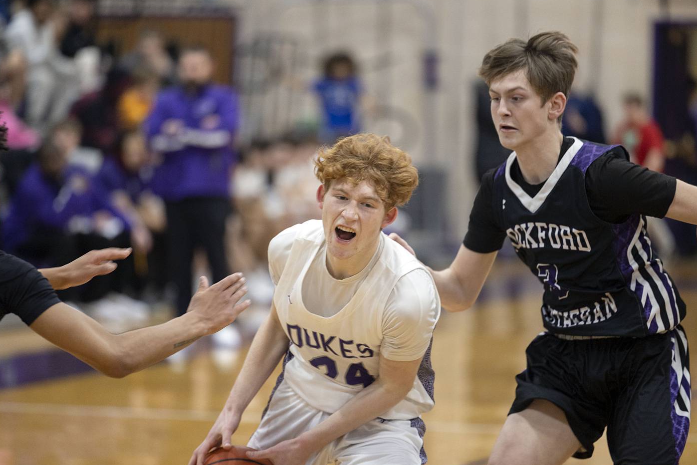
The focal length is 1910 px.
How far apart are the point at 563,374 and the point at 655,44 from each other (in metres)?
23.3

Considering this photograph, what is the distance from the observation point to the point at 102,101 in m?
19.6

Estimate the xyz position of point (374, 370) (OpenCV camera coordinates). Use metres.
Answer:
(0.09, 0.46, 6.34)

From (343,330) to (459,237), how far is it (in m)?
23.6

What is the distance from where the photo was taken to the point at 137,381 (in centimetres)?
1266

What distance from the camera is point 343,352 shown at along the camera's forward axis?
6.28 m

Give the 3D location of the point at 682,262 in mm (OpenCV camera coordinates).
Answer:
(4758, 430, 27189)

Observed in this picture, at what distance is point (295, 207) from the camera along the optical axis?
2144 centimetres

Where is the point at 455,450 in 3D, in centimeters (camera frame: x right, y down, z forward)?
(53, 108, 944)

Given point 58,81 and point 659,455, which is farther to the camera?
point 58,81

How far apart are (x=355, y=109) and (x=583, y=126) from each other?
341 cm

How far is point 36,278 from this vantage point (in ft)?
18.6

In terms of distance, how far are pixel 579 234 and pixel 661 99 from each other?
2411 cm

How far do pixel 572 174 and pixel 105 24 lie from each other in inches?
795

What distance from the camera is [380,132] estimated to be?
2755 centimetres

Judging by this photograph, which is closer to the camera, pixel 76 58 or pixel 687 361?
pixel 687 361

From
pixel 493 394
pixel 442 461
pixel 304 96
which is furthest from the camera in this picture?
pixel 304 96

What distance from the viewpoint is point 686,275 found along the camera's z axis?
23783mm

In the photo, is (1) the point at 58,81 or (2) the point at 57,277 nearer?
(2) the point at 57,277

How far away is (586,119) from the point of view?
25.7 metres

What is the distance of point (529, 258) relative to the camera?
270 inches

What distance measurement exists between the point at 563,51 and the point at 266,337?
144 cm

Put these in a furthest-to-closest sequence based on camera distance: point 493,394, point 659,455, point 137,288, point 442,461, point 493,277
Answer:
point 493,277, point 137,288, point 493,394, point 442,461, point 659,455
